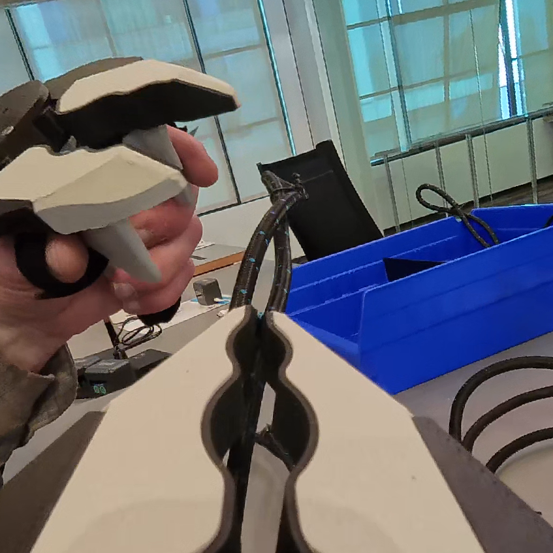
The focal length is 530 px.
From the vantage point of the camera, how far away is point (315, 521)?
7.0 centimetres

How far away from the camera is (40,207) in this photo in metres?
0.185

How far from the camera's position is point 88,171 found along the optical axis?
17.9 centimetres

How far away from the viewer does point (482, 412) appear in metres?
0.396

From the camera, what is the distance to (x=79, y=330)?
0.306 meters

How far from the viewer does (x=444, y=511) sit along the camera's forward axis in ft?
0.238

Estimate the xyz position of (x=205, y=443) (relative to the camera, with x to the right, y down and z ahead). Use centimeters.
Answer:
(-1.2, 2.9, 8.4)

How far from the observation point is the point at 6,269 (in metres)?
0.247

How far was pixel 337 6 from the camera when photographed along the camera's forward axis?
5.507m

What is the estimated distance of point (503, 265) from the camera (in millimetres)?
471
